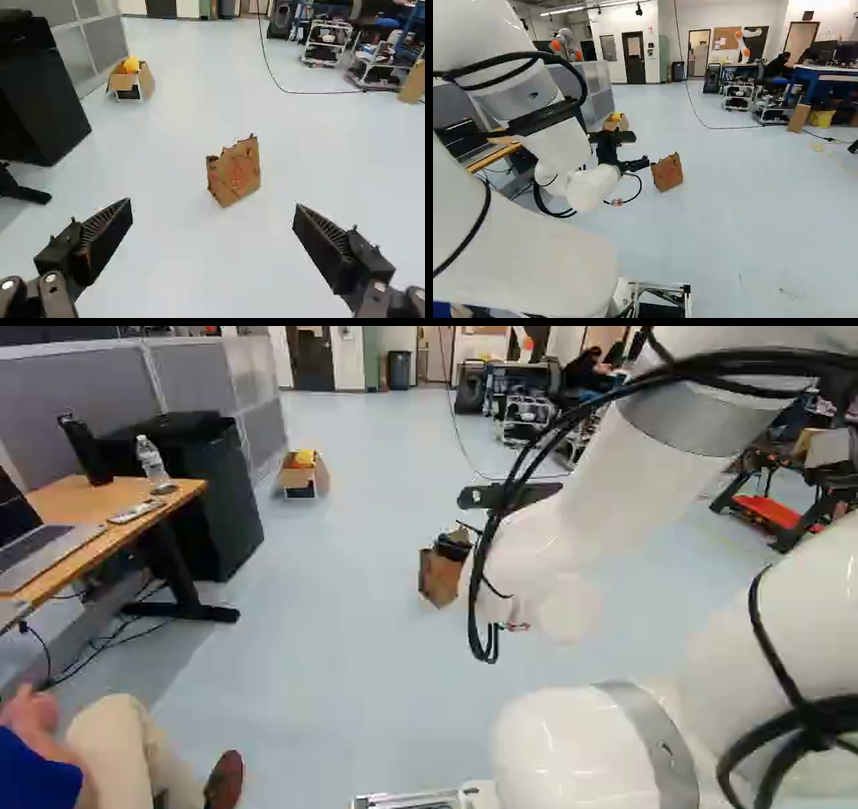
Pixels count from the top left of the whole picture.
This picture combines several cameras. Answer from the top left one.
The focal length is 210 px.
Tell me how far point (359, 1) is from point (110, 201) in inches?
194.10

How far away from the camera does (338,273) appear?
0.119m

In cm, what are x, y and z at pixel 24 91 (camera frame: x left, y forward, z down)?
(101.7, 110.4, -36.5)

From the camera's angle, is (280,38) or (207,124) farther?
(280,38)

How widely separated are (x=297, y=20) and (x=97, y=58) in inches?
166.33

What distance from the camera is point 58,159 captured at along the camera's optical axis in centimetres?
141.5

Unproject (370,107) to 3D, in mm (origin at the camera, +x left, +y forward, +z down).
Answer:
(-1695, 2214, -557)

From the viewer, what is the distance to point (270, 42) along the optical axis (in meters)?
4.376

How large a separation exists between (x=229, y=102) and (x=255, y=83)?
2.091 feet

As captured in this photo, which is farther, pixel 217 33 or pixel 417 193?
pixel 217 33

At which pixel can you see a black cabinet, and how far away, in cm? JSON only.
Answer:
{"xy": [36, 96], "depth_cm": 117.4}

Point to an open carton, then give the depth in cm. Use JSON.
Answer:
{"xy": [131, 81], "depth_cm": 189.8}

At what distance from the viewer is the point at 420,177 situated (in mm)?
1404

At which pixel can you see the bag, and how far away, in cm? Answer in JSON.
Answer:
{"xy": [235, 174], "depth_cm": 114.6}

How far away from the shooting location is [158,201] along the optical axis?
1195mm

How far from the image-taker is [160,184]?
129.3 cm

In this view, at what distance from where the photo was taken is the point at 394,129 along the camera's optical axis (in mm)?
1876

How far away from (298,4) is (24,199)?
552.5 centimetres

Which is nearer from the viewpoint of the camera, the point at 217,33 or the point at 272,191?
the point at 272,191

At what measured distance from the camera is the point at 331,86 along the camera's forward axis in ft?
8.573
